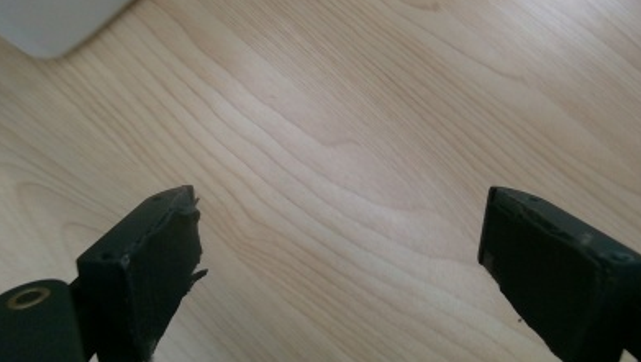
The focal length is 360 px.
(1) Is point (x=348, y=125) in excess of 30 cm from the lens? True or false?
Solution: false
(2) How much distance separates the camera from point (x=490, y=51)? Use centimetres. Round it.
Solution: 21 cm
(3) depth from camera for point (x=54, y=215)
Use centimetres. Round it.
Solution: 16 cm
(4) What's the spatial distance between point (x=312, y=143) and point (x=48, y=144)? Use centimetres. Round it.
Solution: 13 cm
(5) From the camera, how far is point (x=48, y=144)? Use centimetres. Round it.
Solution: 17 cm
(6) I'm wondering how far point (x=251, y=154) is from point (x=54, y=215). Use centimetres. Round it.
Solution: 10 cm
